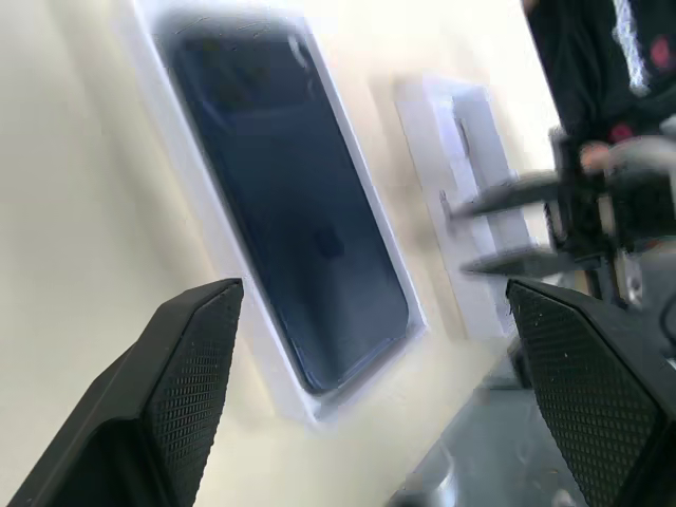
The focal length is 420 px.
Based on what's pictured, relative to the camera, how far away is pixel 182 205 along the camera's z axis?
14.0 cm

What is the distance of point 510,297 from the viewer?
104 mm

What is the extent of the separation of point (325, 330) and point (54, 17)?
13.4cm

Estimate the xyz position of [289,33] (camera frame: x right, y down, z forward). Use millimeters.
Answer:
(-21, -97, 181)

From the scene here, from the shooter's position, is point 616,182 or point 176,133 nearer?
point 176,133

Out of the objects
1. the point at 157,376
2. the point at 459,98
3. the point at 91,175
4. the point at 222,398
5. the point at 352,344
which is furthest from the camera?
the point at 459,98

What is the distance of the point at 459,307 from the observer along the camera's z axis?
0.27 meters

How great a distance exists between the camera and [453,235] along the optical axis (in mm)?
268

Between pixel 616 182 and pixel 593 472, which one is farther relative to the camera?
pixel 616 182

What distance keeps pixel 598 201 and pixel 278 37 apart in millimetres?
175

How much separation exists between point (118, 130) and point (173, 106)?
19 mm

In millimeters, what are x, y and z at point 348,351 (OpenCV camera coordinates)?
(4, 40, 171)

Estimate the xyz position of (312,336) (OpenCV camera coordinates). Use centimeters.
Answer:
(-1.0, 3.1, 15.8)

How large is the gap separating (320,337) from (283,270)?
0.03 m

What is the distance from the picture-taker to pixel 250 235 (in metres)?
0.15

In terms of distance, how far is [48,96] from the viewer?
0.387 feet

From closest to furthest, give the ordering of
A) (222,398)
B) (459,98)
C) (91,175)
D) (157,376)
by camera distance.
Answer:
1. (157,376)
2. (222,398)
3. (91,175)
4. (459,98)

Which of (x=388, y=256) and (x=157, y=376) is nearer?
(x=157, y=376)

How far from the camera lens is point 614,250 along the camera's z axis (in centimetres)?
20.5

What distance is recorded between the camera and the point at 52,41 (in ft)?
0.40

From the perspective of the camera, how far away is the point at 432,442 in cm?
22.7

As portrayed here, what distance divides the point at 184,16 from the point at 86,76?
1.63 inches

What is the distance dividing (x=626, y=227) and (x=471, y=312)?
0.10 meters
